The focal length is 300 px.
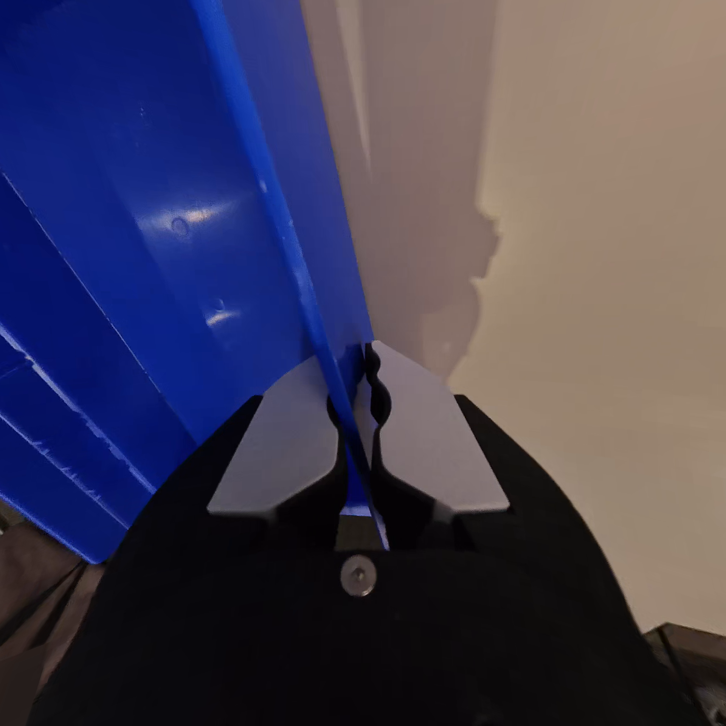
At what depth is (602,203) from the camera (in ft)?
0.433

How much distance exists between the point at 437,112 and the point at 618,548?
353 millimetres

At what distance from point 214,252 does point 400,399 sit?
144mm

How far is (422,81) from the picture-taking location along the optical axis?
0.119m

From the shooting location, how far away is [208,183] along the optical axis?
0.503ft

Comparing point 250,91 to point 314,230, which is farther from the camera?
point 314,230

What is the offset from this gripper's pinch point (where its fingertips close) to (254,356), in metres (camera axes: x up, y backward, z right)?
(-0.001, -0.061, -0.072)

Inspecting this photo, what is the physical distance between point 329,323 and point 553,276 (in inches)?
5.03

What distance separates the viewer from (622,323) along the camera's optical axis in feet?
0.520

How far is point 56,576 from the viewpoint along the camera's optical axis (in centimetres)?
41.3

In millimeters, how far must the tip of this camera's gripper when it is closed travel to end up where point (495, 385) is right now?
100

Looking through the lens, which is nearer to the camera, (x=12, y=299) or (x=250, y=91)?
(x=250, y=91)

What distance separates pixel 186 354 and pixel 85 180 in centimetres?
10.9

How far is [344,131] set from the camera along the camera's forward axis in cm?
13.2

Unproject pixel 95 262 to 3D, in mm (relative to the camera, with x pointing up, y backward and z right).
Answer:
(62, -190, -166)

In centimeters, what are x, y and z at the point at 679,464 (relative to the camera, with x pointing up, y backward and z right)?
(-6.8, -20.2, 21.0)

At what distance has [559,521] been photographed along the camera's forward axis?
0.203 feet

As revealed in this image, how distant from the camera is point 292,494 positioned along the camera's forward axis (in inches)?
2.63

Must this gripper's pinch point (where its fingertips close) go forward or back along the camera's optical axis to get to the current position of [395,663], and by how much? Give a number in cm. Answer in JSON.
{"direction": "back", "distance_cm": 10.4}

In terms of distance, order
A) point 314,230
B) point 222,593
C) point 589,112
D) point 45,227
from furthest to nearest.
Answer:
point 45,227 → point 589,112 → point 314,230 → point 222,593

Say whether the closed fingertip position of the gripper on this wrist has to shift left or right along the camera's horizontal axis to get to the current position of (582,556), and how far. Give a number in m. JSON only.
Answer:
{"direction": "right", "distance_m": 0.042}

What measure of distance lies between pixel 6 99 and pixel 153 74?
0.086m

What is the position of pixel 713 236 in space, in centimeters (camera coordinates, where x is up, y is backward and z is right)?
(5.5, -13.1, 15.1)

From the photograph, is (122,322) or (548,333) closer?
(548,333)

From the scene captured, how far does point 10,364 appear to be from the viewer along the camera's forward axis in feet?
0.549

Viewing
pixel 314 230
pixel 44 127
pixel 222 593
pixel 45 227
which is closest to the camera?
pixel 222 593

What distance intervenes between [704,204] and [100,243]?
30.4cm
